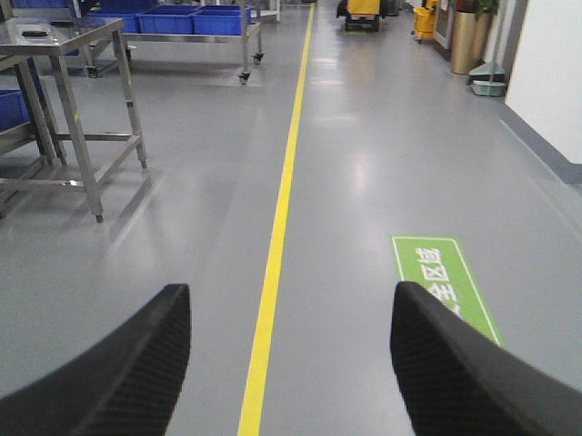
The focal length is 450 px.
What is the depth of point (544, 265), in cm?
181.2
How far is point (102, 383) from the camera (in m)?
0.07
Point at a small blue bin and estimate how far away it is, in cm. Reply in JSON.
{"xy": [13, 108], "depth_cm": 236.2}
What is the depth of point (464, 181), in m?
2.44
